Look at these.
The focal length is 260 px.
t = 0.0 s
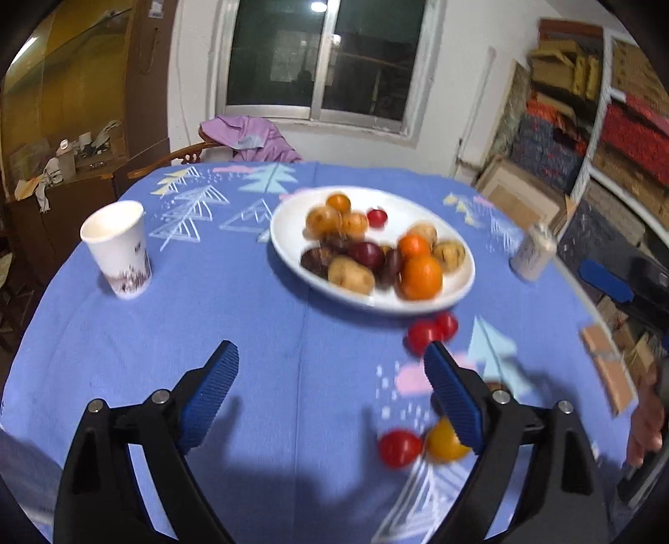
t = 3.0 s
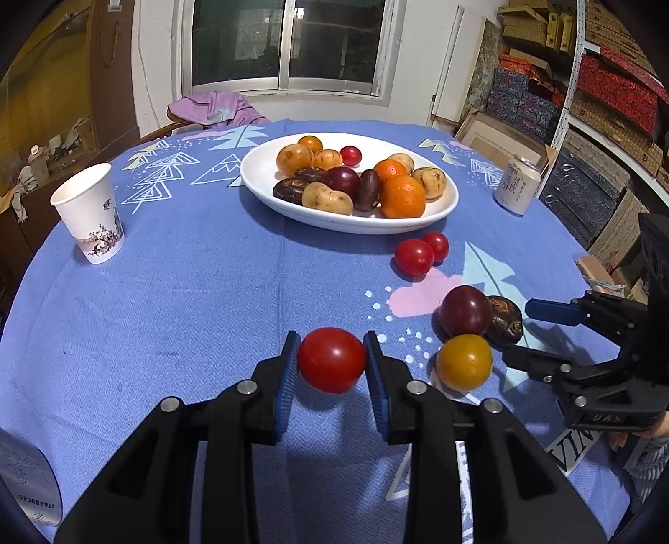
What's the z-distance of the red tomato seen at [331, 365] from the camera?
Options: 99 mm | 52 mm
99 mm
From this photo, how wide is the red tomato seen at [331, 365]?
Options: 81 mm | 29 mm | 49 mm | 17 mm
29 mm
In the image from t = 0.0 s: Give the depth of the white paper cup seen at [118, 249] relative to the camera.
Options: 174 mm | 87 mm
174 mm
